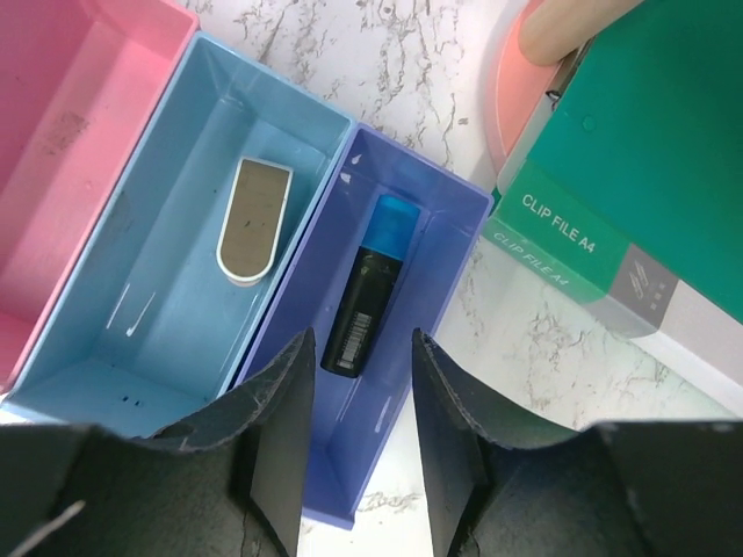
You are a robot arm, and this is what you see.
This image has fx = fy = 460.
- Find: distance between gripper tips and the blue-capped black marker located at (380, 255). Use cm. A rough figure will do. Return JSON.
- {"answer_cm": 11}
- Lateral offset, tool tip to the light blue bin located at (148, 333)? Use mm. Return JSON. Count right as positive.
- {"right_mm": -119}
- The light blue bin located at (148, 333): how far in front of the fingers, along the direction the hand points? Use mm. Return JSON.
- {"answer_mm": 58}
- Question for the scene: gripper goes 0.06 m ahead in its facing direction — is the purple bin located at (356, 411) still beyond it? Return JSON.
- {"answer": false}
